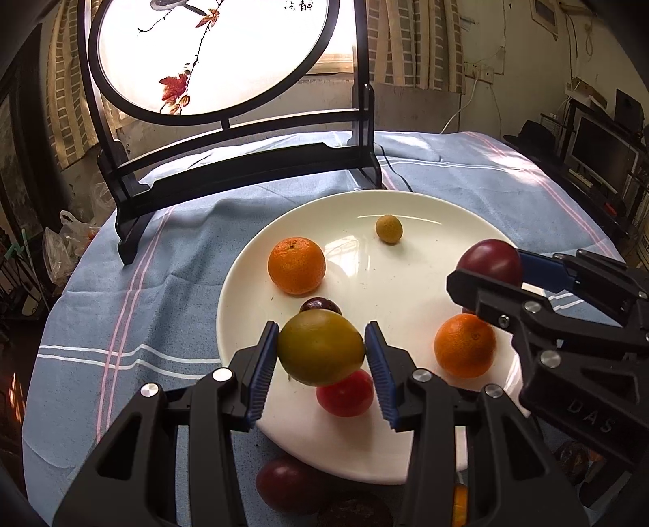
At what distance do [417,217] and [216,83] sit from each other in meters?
0.27

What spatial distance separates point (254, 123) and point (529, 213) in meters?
0.41

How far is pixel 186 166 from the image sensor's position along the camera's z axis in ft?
1.36

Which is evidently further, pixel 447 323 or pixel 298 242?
pixel 298 242

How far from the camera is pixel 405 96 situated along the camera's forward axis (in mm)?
802

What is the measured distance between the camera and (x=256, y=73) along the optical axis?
0.21 metres

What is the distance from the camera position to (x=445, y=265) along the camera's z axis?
0.685ft

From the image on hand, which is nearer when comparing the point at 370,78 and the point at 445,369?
the point at 445,369

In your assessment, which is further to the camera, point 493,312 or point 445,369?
point 445,369

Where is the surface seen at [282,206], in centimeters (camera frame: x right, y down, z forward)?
(-4.9, -7.5, 30.5)

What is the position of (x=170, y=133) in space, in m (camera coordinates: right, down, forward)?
(-0.621, -0.550, 0.785)

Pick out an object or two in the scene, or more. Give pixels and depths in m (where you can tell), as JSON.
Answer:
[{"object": "small tan fruit", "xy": [388, 229], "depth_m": 0.224}, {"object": "blue cloth", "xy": [162, 243], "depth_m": 0.261}, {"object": "yellow-green fruit", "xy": [321, 348], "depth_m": 0.100}, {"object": "dark red fruit", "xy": [284, 485]}, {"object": "white plate", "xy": [406, 211], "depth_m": 0.246}]

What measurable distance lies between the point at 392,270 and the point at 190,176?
27.0 cm

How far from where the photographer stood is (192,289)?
21.2cm

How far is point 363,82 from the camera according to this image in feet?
0.77

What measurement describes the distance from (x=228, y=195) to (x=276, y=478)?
0.33m

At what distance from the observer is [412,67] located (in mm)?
586

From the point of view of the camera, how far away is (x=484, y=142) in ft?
1.53
